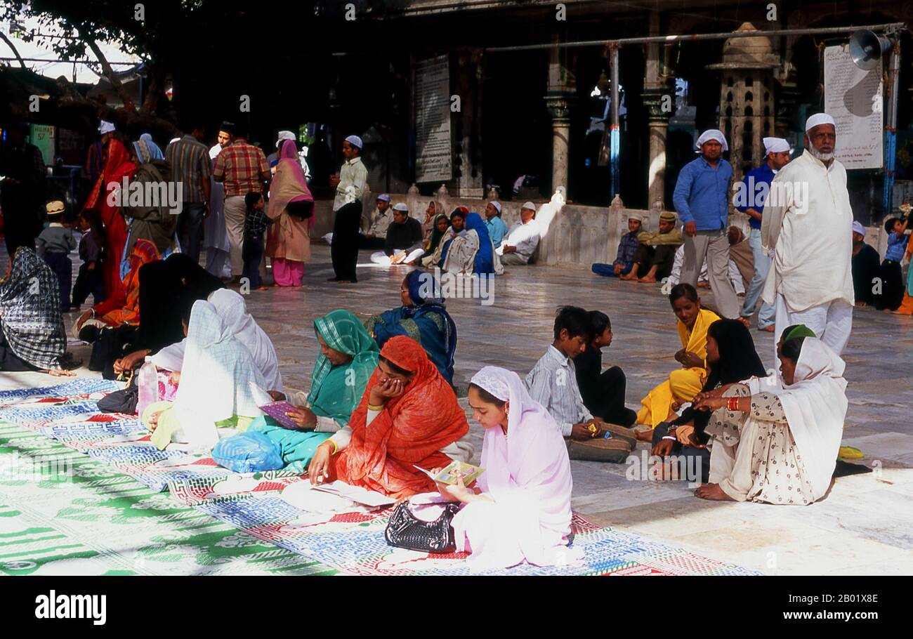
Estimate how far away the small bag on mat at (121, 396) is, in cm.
706.2
